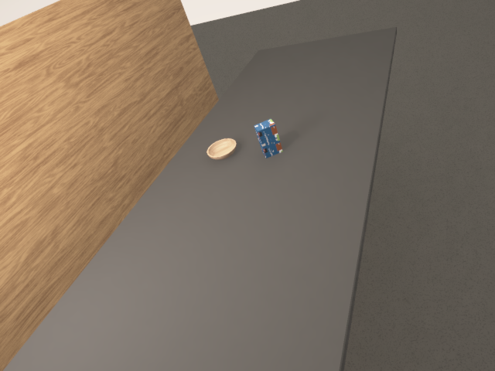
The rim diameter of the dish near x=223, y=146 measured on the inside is 8.2 cm.
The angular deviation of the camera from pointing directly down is 52°.
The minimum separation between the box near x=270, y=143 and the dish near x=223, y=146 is 7.9 cm.
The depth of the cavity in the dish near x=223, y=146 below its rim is 1.8 cm.
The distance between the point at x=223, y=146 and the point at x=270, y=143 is 18.6 cm.
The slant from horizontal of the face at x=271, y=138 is 90°.
